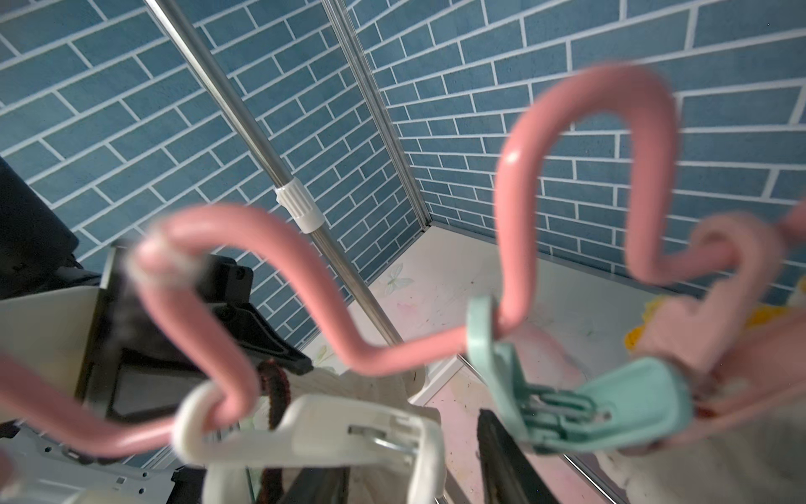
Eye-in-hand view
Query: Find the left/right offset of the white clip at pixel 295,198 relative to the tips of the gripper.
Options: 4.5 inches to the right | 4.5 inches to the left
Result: 4.5 inches to the left
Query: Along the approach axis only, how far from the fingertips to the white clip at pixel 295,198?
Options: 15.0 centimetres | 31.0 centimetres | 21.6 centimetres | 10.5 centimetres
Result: 21.6 centimetres
